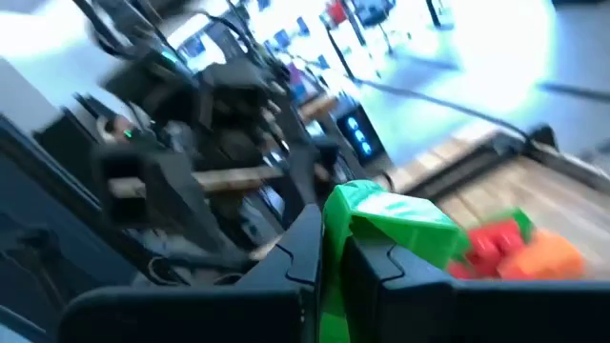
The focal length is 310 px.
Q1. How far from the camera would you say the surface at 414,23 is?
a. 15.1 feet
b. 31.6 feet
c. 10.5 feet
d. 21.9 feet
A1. a. 15.1 feet

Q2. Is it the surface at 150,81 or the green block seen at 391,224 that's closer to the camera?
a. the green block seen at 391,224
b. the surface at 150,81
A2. a. the green block seen at 391,224

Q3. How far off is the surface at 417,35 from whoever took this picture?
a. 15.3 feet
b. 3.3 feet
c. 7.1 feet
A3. a. 15.3 feet

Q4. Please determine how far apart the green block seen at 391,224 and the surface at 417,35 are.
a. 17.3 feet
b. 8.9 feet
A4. a. 17.3 feet

